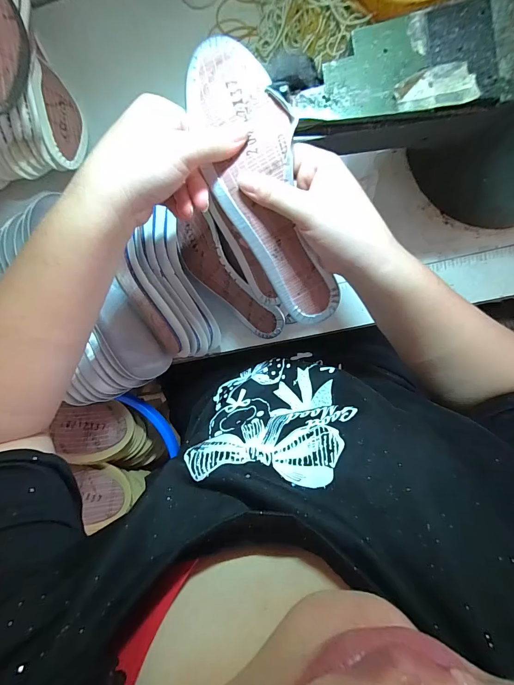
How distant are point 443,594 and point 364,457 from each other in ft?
0.259

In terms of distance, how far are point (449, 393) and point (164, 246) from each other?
35.3 centimetres

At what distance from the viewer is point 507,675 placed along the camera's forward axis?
12.0 cm

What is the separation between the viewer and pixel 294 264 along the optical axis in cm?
28.8

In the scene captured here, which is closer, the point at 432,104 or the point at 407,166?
the point at 432,104

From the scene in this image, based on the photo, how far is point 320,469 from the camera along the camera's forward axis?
0.224 m

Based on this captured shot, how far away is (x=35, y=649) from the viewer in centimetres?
16.1

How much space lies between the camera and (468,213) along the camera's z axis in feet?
1.306

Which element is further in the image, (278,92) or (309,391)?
(309,391)

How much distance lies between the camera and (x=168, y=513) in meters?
0.226

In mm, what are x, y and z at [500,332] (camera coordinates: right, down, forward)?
(214, -9, 280)

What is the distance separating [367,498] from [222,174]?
254mm

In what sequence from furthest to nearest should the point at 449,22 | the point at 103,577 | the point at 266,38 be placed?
the point at 266,38 → the point at 449,22 → the point at 103,577

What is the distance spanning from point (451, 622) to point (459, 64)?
34.4 centimetres

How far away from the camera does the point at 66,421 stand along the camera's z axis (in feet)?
1.459

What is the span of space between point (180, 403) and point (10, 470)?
30.8 centimetres

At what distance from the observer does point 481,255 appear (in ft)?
1.362

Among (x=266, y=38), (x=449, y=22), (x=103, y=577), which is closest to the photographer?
(x=103, y=577)

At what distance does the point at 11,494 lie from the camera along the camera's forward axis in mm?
214

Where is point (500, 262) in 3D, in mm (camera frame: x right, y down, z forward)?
(314, -104, 413)

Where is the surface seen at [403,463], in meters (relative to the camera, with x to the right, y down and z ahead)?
(0.091, 0.075, 0.198)

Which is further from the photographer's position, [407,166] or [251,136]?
[407,166]

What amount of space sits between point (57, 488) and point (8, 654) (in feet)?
0.351
